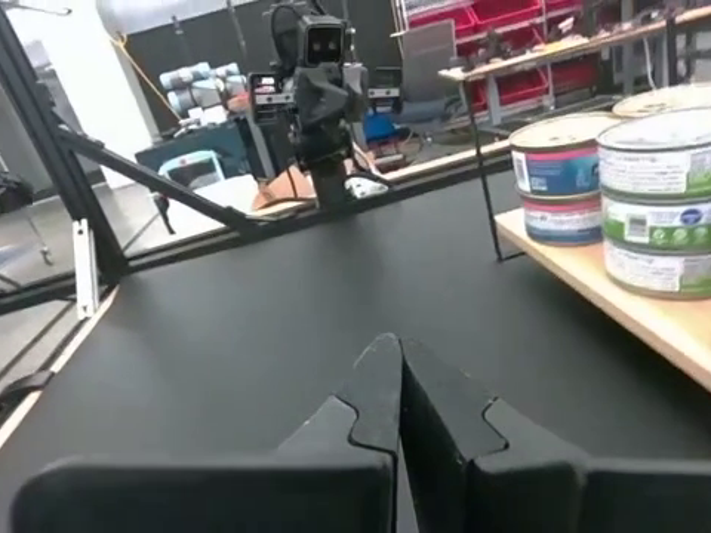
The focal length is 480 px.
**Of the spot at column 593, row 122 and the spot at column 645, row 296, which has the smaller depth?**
The spot at column 645, row 296.

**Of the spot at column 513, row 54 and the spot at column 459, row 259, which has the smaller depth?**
The spot at column 459, row 259.

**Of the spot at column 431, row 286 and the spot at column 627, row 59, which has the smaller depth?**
The spot at column 431, row 286.

